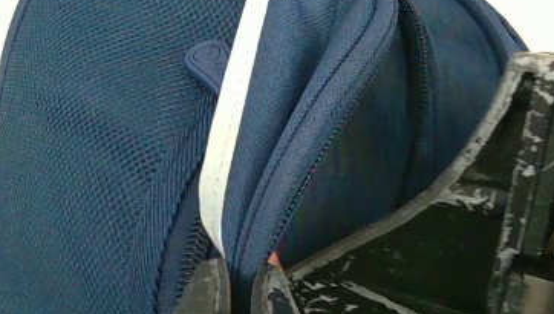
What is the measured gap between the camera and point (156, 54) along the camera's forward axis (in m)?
0.214

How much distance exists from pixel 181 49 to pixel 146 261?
0.226 feet

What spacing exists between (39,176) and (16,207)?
12mm

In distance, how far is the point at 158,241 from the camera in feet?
0.647

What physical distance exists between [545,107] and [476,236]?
0.040 m

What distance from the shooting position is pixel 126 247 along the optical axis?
0.197m

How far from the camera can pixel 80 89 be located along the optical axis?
0.210m

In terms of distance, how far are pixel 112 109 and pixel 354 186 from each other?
0.082 metres

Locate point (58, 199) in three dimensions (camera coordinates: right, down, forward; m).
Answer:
(-0.067, 0.013, 0.198)

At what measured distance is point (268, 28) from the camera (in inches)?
6.77

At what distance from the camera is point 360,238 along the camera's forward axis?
196 millimetres

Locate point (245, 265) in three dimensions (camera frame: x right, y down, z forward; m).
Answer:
(-0.007, 0.023, 0.137)

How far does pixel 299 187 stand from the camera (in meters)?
0.145

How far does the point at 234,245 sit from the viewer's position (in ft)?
0.468

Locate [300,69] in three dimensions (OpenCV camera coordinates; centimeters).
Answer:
(0.6, -2.1, 16.6)

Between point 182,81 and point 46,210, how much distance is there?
0.191 feet

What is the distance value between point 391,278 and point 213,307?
0.092 metres

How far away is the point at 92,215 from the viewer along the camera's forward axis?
0.649ft
